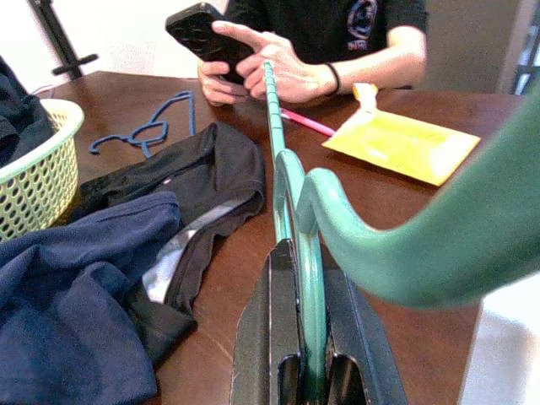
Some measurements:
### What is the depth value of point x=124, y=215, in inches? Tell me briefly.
The z-distance from the camera to point x=124, y=215 is 11.5 in.

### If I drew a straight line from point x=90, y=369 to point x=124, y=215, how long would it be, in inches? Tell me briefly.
A straight line from point x=90, y=369 to point x=124, y=215 would be 4.9 in long.

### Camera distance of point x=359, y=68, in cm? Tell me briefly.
Seen from the camera, point x=359, y=68 lies at a depth of 54.4 cm.

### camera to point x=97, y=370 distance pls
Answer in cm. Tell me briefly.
The range from the camera to point x=97, y=370 is 20.7 cm.

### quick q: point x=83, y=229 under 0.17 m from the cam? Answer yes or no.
no

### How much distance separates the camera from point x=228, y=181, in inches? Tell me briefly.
From where the picture was taken, point x=228, y=181 is about 15.6 in away.

